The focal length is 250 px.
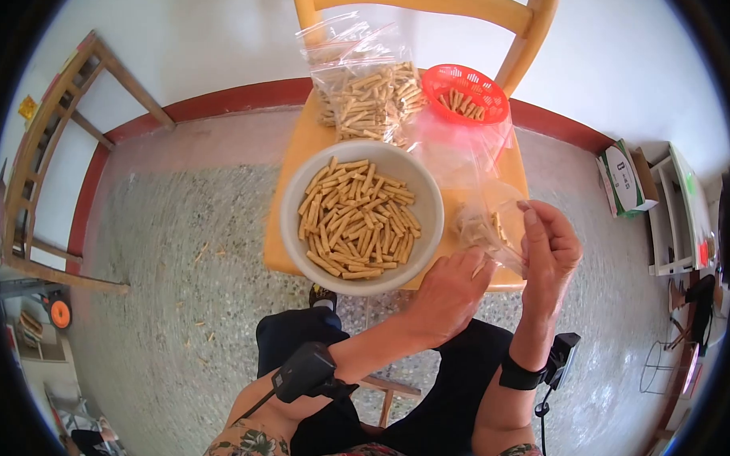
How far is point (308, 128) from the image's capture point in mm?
394

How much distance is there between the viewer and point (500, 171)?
1.158 feet

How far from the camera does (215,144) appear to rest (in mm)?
861

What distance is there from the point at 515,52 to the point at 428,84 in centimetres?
18.7

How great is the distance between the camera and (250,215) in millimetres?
794

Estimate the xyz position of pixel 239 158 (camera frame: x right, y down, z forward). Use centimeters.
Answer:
(-49.3, -27.3, 84.9)

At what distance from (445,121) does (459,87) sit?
0.11m

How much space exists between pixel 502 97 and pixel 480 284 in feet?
1.16

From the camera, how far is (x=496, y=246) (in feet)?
0.93

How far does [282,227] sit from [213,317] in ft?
2.21

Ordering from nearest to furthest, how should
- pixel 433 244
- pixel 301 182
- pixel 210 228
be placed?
pixel 433 244, pixel 301 182, pixel 210 228

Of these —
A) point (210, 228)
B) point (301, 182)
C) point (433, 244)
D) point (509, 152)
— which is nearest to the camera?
point (433, 244)

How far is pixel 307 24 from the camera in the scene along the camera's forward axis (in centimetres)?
29.6

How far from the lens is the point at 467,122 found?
37.7 centimetres

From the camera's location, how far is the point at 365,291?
0.26m

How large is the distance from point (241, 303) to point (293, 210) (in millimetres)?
588

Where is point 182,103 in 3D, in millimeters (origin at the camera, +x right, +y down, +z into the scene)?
(-888, -603, 832)

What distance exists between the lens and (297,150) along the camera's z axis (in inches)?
15.14

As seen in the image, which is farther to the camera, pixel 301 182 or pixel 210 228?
pixel 210 228

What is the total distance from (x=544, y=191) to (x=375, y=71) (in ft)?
2.77

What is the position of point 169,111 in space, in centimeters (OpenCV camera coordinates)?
(-99.6, -59.3, 84.8)

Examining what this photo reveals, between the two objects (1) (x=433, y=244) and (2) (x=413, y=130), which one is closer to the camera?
(1) (x=433, y=244)
